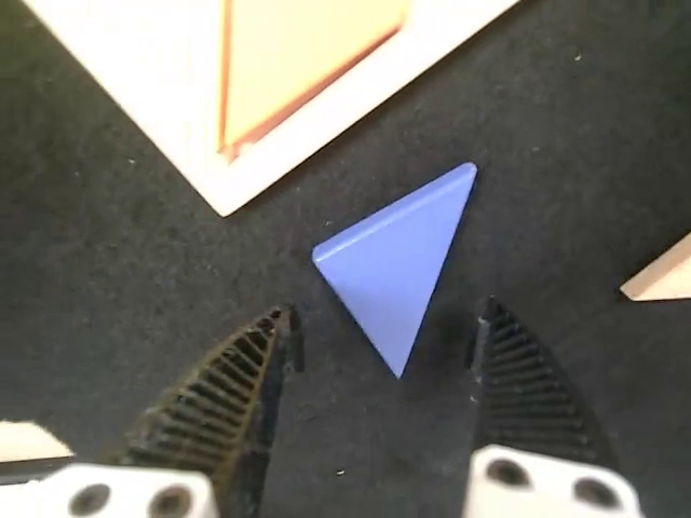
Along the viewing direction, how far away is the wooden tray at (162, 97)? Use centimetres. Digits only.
11.5
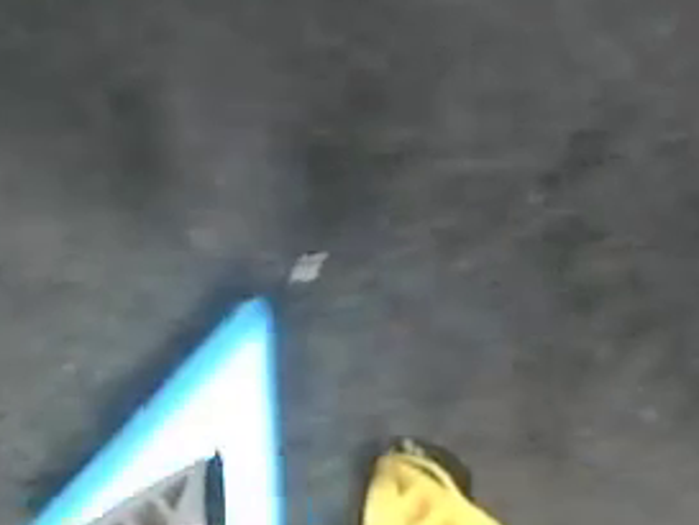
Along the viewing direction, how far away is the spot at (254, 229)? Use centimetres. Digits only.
14.5
